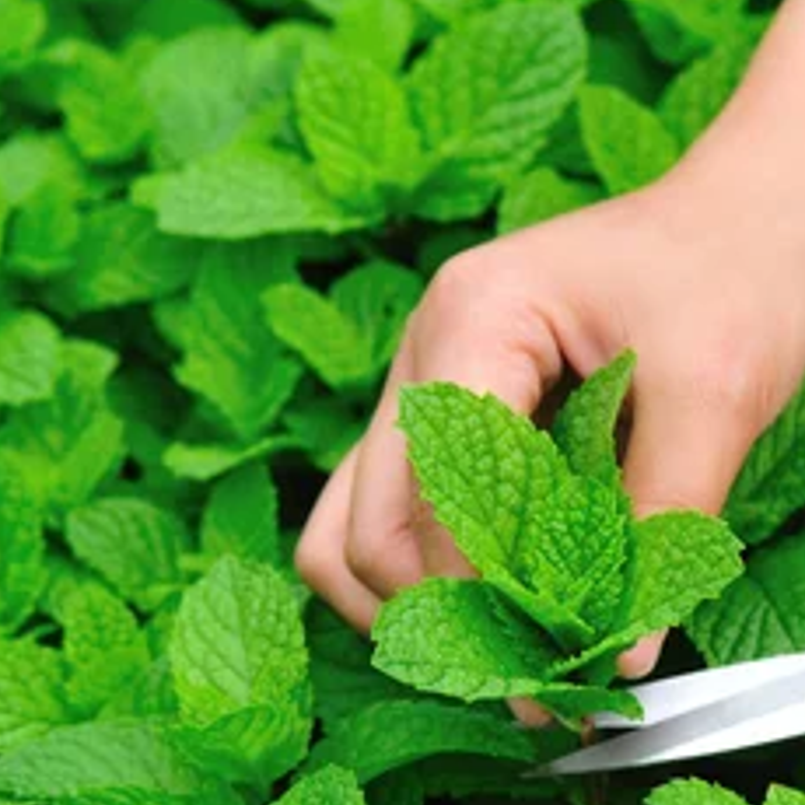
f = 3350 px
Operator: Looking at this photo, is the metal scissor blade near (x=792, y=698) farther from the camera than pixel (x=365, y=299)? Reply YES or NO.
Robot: NO
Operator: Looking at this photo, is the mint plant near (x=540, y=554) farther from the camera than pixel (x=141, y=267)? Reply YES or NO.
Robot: NO
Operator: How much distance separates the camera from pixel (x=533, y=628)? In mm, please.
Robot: around 637 millimetres
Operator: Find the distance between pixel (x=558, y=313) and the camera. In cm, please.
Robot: around 66.3 centimetres
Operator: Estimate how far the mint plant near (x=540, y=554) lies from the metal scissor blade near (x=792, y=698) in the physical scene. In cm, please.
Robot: around 6.8 centimetres
